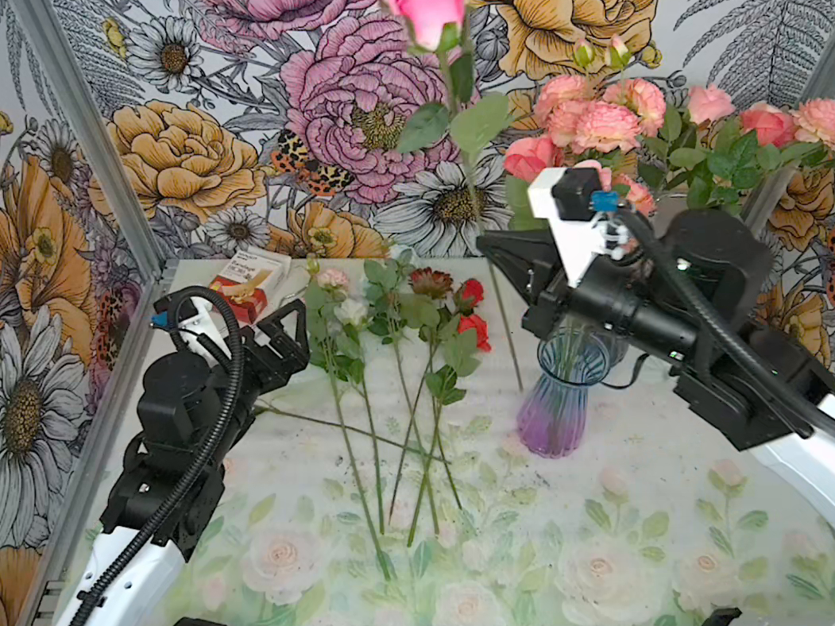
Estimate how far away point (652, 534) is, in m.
0.885
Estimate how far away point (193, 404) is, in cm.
52.7
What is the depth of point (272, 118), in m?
1.028
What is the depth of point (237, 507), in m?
0.910
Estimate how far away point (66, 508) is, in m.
0.954
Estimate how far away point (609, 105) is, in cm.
69.5
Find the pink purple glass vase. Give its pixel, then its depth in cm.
(552, 417), 87.0 cm
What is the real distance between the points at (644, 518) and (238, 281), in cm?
81.1
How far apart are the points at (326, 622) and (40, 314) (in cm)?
61.5
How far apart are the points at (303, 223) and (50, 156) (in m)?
0.442
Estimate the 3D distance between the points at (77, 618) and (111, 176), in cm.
83.4
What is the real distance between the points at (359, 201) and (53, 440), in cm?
65.4
